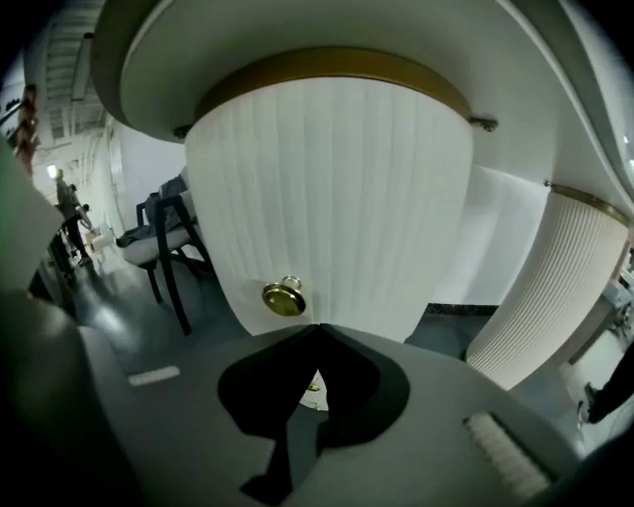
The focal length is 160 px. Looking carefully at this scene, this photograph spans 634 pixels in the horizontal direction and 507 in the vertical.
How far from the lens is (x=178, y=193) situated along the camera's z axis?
0.688 metres

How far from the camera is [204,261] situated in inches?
39.87

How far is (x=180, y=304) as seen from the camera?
56.4cm

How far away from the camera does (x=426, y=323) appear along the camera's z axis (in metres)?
0.656

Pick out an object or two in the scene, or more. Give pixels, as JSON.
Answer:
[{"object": "brass knob", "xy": [283, 299]}]

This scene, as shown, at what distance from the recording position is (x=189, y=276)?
987mm

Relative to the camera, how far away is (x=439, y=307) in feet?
2.127

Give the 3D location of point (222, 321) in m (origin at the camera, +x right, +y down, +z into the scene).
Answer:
(-0.476, 0.344, 0.690)

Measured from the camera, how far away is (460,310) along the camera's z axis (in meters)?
0.612

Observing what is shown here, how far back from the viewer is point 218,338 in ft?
1.993

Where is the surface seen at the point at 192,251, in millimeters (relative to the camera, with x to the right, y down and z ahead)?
(-923, -7, 981)
